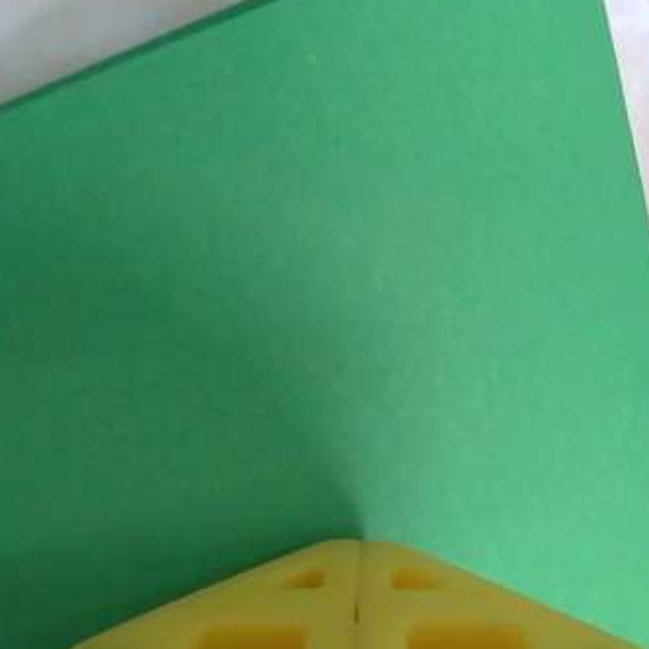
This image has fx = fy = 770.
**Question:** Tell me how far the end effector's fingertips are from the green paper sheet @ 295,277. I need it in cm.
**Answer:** About 3.9 cm straight-line.

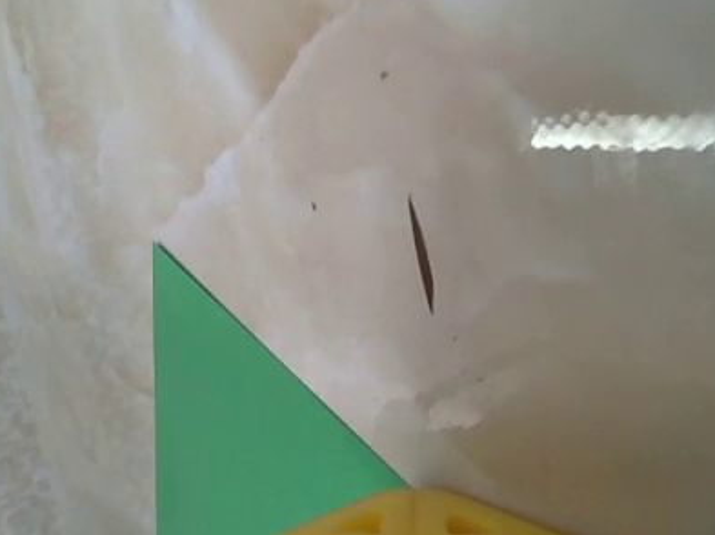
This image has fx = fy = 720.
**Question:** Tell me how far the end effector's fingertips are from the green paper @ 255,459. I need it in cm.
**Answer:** About 4.5 cm straight-line.

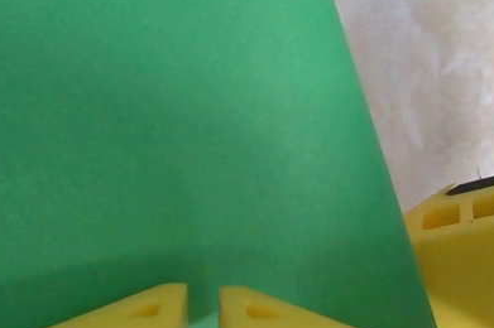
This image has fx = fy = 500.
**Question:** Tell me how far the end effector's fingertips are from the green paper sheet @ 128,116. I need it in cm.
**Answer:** About 4.0 cm straight-line.

